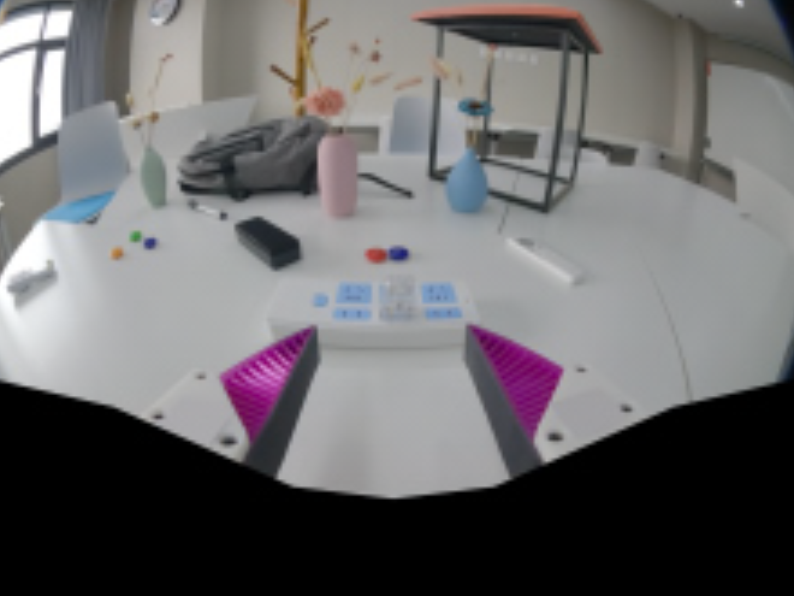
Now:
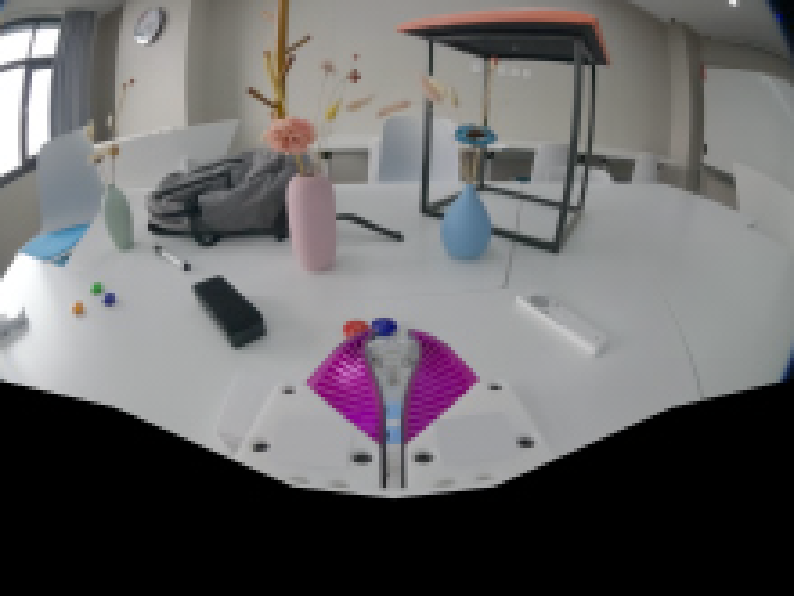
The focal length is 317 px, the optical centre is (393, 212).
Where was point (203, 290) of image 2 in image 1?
[245, 227]
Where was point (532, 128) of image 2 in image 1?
[537, 112]
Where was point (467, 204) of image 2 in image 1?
[468, 167]
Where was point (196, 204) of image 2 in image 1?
[232, 163]
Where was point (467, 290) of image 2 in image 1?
[466, 234]
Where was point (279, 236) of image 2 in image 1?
[305, 192]
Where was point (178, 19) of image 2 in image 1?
[194, 1]
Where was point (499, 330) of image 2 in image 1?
[492, 261]
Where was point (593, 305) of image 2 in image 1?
[574, 251]
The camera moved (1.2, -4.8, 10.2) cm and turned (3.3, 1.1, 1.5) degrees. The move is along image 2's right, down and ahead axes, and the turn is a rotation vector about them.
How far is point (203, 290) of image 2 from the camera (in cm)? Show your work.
In image 1: (245, 227)
Lens distortion: too large to triangulate
Depth ≈ 36.0 cm
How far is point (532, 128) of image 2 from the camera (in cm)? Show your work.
In image 1: (537, 112)
Lens distortion: too large to triangulate
Depth ≈ 275.9 cm
